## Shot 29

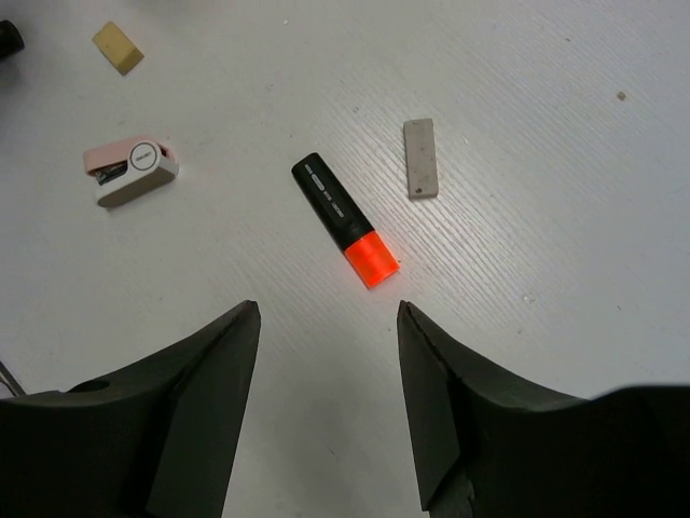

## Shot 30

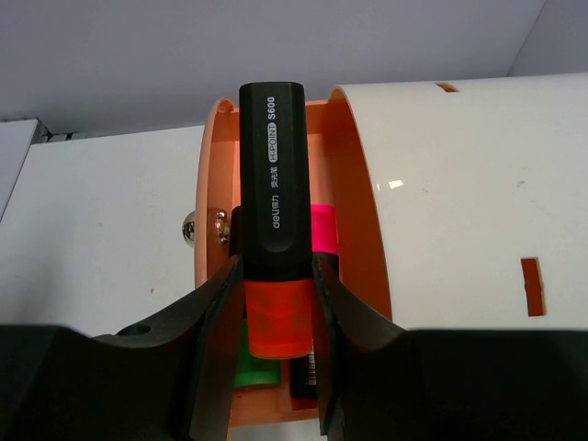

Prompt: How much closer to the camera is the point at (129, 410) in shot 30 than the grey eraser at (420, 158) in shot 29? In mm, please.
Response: 246 millimeters

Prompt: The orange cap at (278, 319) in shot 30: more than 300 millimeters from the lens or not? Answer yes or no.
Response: No

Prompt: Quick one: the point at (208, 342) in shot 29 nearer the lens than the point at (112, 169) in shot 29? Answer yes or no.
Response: Yes

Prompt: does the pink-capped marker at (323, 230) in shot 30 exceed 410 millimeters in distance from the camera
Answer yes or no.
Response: No

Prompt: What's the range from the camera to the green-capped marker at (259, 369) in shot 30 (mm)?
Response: About 174 millimeters

